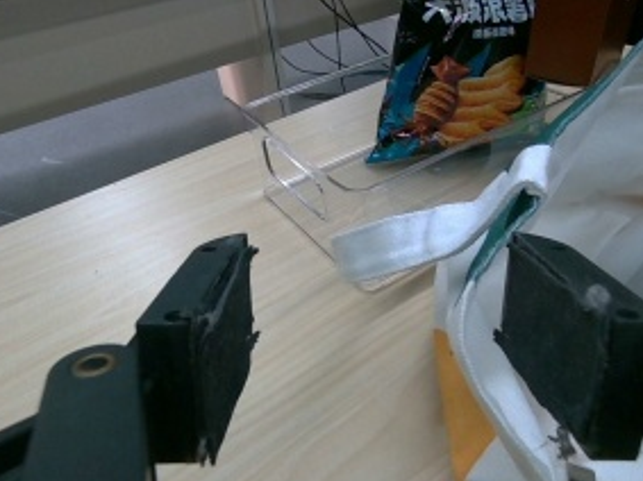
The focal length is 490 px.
does the point at (319, 468) sit further than 5 inches away from the lens
Yes.
Which is more close to camera, the point at (64, 241) or the point at (166, 10)?
The point at (64, 241) is closest.
How far is the point at (189, 377) away from the point at (419, 130)? Give it in inches. No need to be exact.
14 inches or so.
Looking at this photo, what's the depth of the point at (226, 250)? Give it in inches. No need to be exact.
Roughly 4 inches from the viewpoint.
